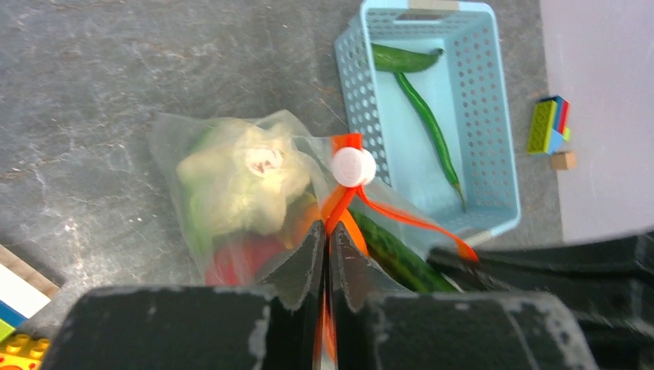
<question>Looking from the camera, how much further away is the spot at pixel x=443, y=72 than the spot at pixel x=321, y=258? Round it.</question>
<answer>Around 39 centimetres.</answer>
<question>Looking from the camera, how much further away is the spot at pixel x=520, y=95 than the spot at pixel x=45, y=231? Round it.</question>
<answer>Around 30 centimetres.</answer>
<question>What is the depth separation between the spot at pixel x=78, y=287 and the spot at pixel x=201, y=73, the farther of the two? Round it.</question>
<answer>Around 5 centimetres.</answer>
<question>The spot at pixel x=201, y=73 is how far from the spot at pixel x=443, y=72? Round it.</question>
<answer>Around 34 centimetres.</answer>
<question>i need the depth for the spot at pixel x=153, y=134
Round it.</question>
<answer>Around 33 centimetres.</answer>
